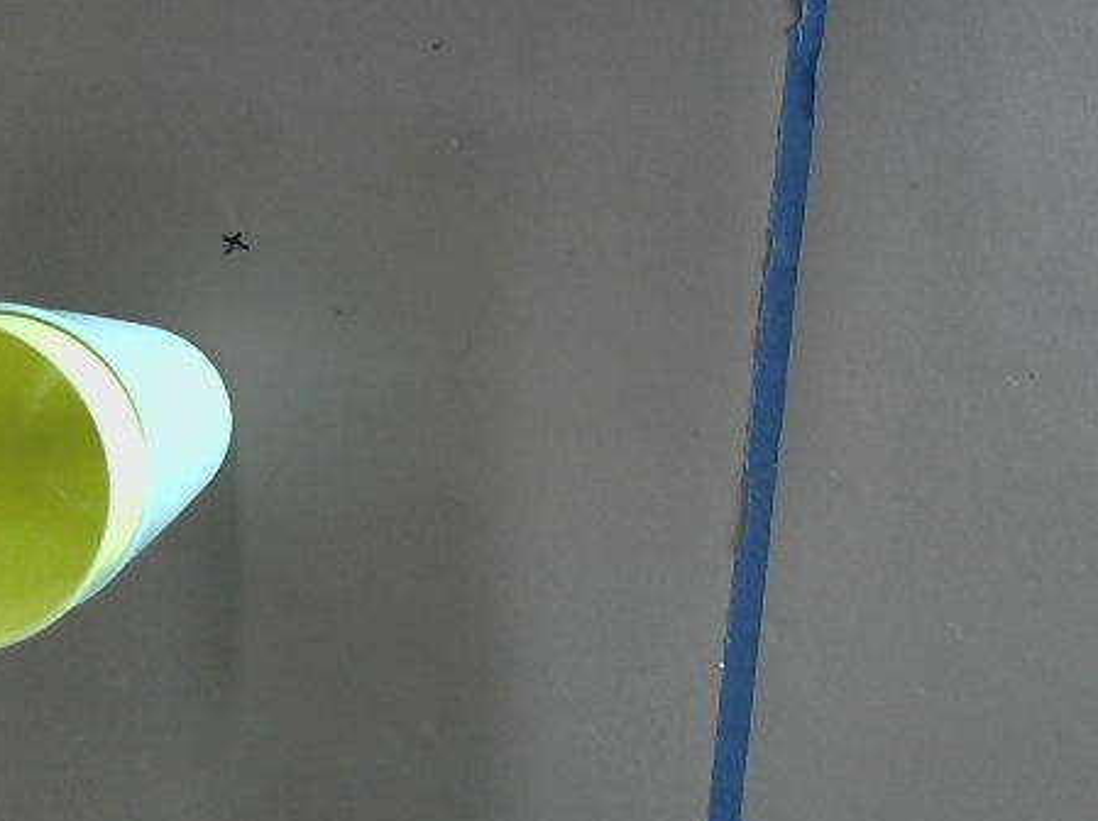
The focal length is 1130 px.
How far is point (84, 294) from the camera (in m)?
0.344
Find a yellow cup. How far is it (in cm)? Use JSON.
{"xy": [15, 445], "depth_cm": 32.6}
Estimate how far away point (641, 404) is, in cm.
34.5
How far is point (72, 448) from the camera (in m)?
0.339
